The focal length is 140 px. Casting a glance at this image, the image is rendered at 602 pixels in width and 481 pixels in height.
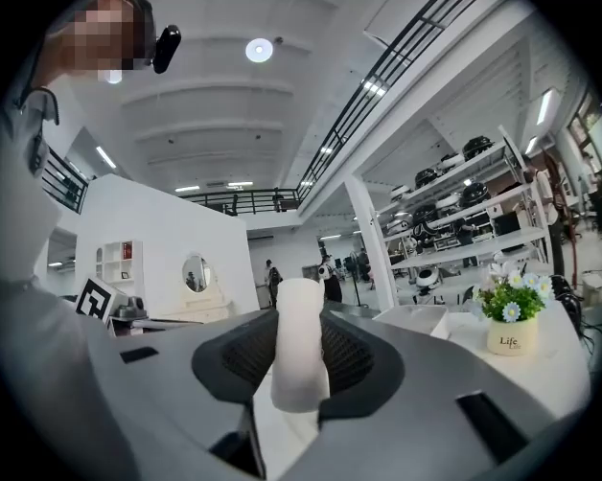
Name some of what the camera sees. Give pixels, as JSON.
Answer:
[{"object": "small white cylinder", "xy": [298, 339]}]

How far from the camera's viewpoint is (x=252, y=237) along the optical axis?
16.809ft

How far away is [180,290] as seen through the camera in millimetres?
1825

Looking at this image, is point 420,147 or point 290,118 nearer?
point 420,147

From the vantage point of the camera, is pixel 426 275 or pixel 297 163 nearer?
pixel 426 275

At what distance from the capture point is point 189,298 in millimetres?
1839

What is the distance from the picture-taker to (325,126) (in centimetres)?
497.1

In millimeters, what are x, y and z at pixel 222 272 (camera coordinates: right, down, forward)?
(-1280, 527, 2177)

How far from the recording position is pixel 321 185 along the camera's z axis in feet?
10.104

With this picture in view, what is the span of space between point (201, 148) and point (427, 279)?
7790 mm

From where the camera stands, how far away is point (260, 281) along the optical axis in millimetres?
4839

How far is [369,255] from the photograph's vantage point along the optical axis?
2.222m

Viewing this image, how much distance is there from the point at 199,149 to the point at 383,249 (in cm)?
722.1

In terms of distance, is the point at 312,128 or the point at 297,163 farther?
the point at 297,163

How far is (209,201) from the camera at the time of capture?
13.473 feet

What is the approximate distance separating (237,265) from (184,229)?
1117 millimetres

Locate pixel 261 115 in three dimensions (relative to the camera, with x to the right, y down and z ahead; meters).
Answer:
(-1.423, -4.466, 4.109)

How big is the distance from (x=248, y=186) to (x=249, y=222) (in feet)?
15.145
